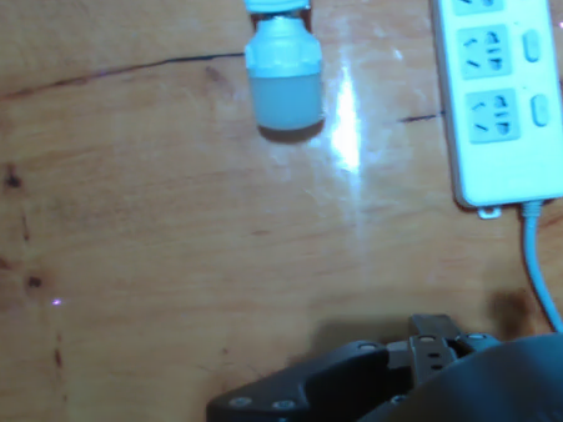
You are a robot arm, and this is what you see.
1. Before I do anything, I need to know how wide the socket seen at [484, 49] is. Report lengths in cm. Use a full sentence.
For the socket seen at [484, 49], the width is 3 centimetres.
2. What's the depth to the socket seen at [484, 49]? Report lengths in cm. Use a full sentence.
The picture puts the socket seen at [484, 49] at a depth of 37 centimetres.
3. Depth estimate for the small boxy bulb holder seen at [282, 49], please. Report lengths in cm. Use a full sentence.
Looking through the camera, the small boxy bulb holder seen at [282, 49] is about 35 centimetres away.
